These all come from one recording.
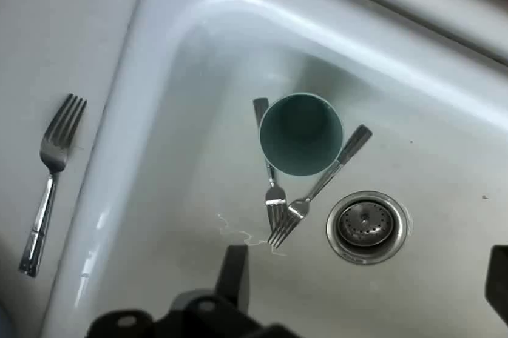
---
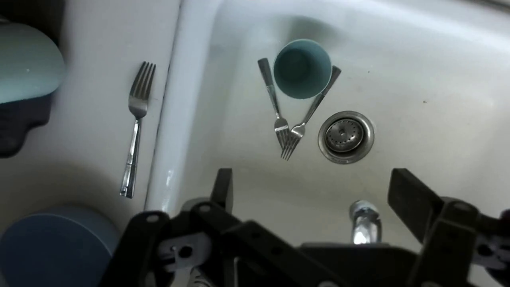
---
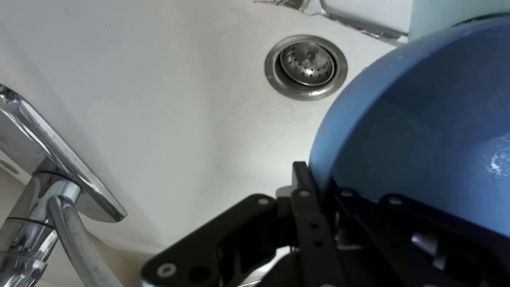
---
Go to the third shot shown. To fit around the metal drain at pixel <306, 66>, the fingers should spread 11.7 cm.
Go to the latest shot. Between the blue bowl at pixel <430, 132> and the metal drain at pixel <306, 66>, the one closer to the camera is the blue bowl.
